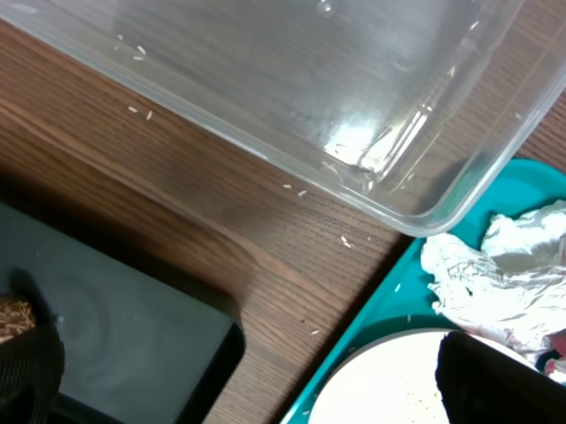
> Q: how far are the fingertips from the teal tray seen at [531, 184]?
10.3 in
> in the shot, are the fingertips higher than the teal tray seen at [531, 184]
no
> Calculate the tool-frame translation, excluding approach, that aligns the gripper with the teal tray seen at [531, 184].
right 7.5 in / down 1.2 in
